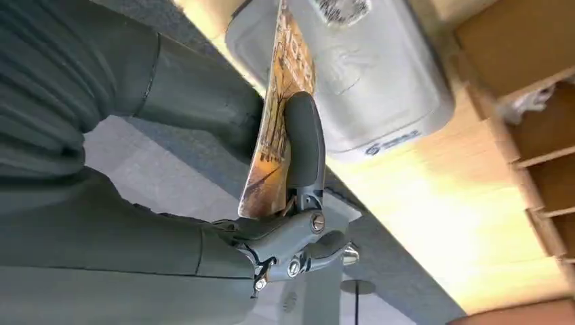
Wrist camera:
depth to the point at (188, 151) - 1.405 metres.
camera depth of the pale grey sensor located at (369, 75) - 0.159 metres.
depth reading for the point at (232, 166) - 1.430 metres.
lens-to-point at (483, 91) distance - 0.120 metres.
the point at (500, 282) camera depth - 0.366 metres.
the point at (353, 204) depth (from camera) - 1.500 metres.
